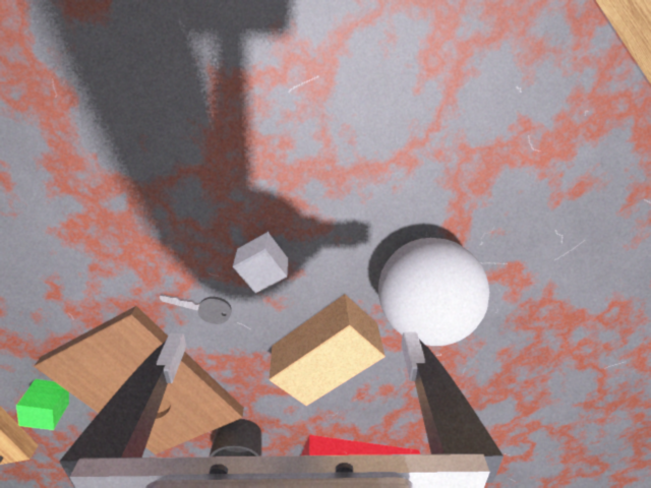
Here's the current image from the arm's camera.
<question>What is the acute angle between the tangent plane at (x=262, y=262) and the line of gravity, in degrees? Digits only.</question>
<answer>90</answer>
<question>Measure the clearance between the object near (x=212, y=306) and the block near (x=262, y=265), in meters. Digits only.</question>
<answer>0.04</answer>
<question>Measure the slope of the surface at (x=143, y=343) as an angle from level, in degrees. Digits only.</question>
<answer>0</answer>
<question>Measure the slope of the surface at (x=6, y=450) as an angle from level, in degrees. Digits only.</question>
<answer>0</answer>
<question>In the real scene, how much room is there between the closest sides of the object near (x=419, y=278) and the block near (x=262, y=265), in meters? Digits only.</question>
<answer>0.06</answer>
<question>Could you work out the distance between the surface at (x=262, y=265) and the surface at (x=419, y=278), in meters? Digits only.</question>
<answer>0.10</answer>
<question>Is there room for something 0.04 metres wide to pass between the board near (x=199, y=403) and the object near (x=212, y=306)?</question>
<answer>nope</answer>
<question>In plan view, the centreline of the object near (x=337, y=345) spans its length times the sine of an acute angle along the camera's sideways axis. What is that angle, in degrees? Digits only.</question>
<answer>54</answer>
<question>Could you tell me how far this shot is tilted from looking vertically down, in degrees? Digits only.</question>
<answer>31</answer>
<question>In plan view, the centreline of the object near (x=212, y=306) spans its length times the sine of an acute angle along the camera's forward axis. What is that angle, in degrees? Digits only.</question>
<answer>13</answer>
